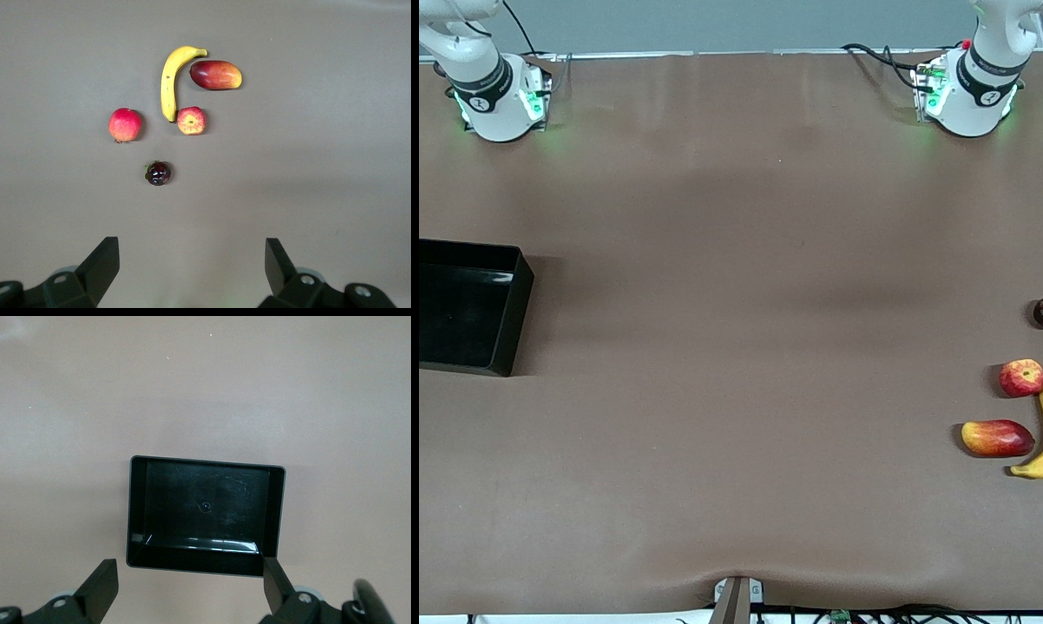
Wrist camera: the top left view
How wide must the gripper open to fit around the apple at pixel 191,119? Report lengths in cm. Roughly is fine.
roughly 7 centimeters
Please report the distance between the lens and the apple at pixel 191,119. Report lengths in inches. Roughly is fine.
roughly 22 inches
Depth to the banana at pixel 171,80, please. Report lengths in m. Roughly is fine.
roughly 0.59 meters
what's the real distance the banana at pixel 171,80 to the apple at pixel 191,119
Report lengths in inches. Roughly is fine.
roughly 4 inches
